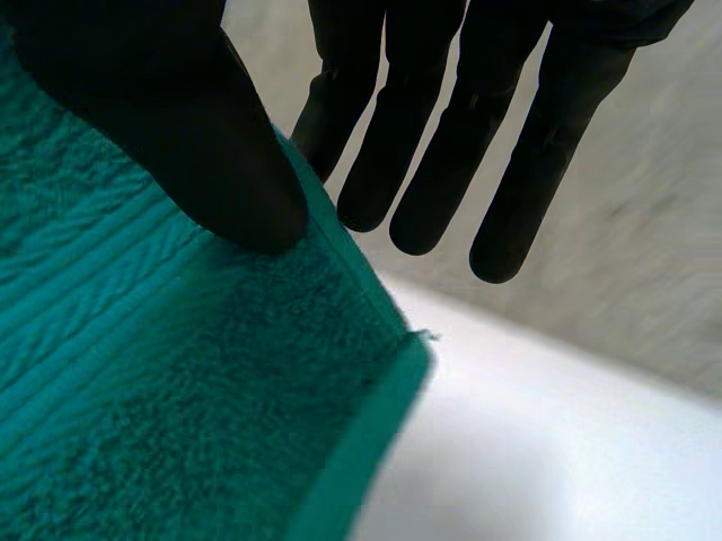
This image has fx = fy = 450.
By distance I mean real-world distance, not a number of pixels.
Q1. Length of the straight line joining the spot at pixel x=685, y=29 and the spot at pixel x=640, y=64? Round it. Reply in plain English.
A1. Roughly 4 centimeters in a straight line.

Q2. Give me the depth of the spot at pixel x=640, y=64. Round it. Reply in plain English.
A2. I'd estimate 40 centimeters.

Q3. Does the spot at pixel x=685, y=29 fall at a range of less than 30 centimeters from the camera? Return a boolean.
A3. false

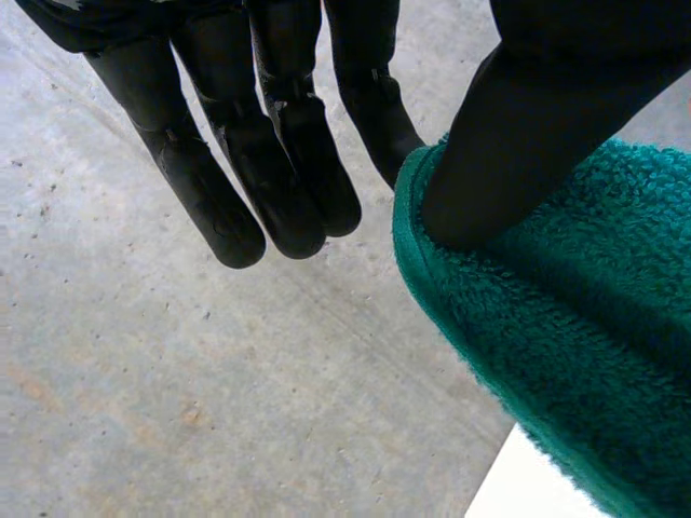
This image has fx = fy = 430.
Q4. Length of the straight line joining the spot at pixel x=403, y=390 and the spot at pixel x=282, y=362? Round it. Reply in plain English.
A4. Roughly 19 centimeters in a straight line.

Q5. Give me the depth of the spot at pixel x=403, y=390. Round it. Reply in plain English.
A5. I'd estimate 66 centimeters.

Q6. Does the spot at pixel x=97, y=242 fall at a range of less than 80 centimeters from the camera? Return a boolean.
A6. true

